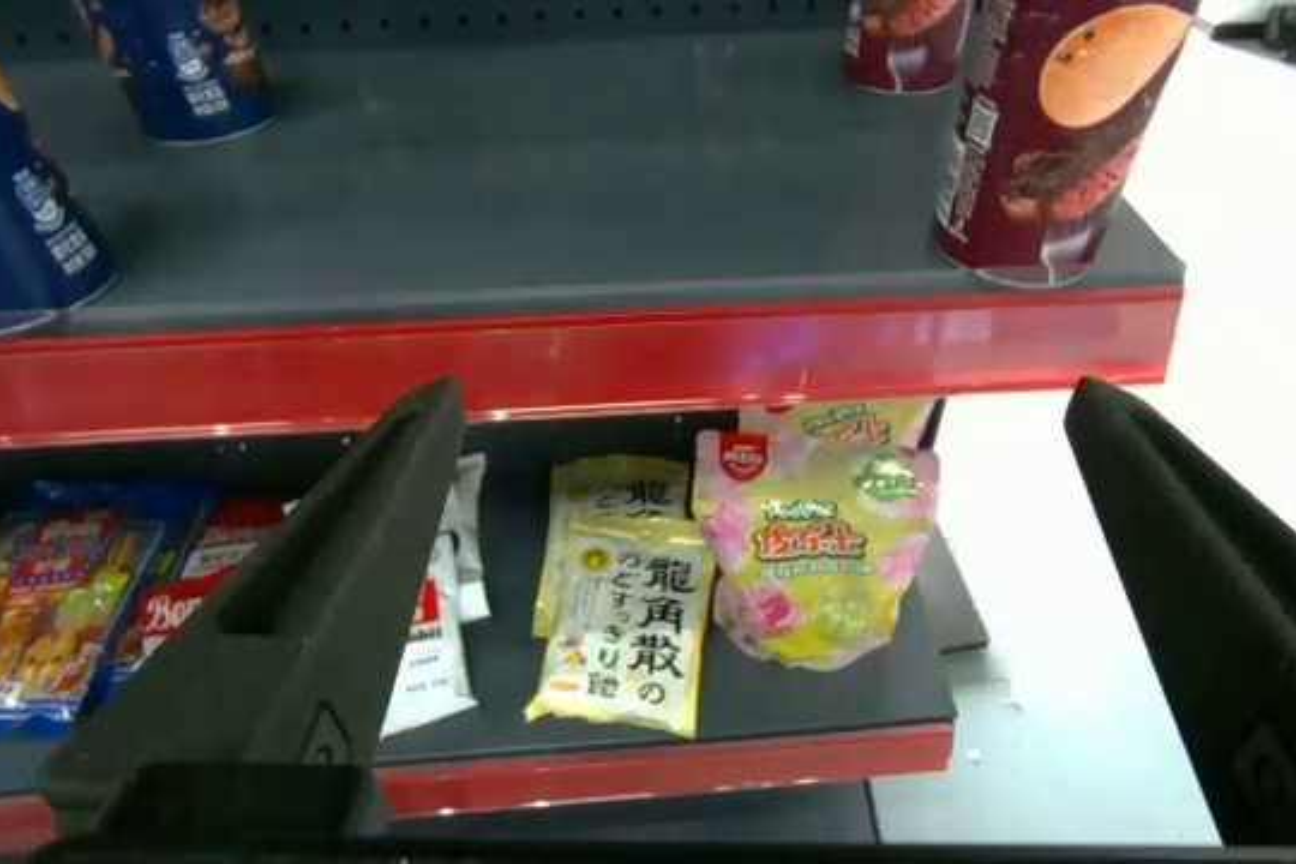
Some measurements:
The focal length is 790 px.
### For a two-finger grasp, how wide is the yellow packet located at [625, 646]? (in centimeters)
I'd estimate 12.5 cm.

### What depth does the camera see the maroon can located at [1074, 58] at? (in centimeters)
It's roughly 25.7 cm from the lens.

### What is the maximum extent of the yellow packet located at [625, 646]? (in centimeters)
I'd put the yellow packet located at [625, 646] at 18.4 cm.

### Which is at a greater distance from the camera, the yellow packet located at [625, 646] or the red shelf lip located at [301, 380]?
The yellow packet is further away.

